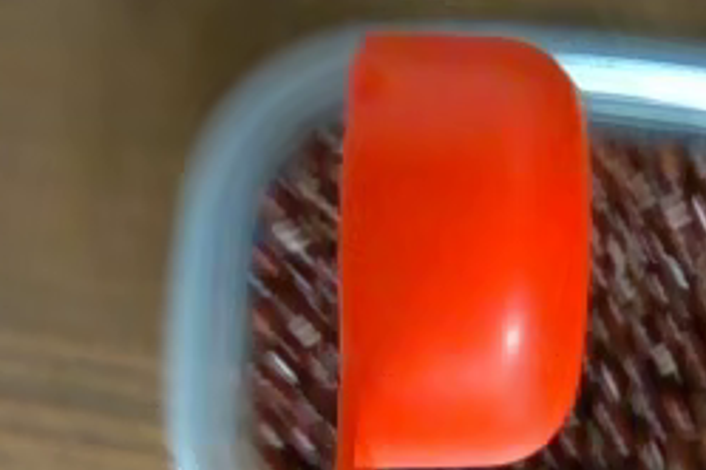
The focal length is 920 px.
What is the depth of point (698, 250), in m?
0.204
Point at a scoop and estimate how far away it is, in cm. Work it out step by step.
Position in the image: (463, 151)
Edge pixels: (341, 331), (582, 340)
Apparent span = √((582 − 341)² + (340 − 331)²) = 241 px
Real span ≈ 2.5 cm
Depth = focal length × real span / apparent span = 920 × 2.5 / 241 = 9.5 cm
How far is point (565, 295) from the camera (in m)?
0.095
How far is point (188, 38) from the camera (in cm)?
24.1
